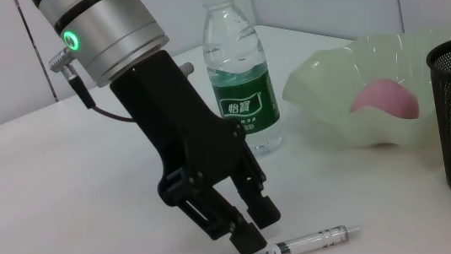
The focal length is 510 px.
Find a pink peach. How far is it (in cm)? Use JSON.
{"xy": [385, 98], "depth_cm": 46.8}
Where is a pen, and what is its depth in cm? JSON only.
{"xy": [316, 241], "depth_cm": 37.2}
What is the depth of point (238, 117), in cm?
49.8
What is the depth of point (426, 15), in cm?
65.2
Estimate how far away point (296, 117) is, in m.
0.58
